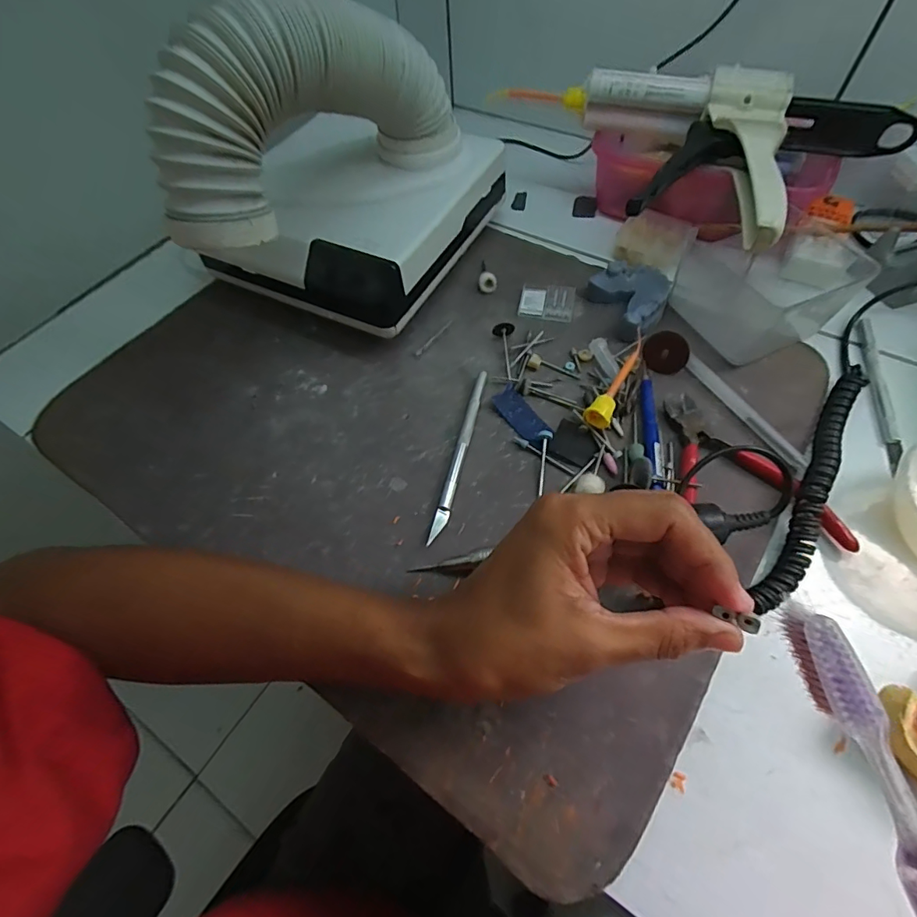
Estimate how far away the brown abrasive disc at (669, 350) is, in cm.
34.4
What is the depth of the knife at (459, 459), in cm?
32.4
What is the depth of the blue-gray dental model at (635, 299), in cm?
38.3
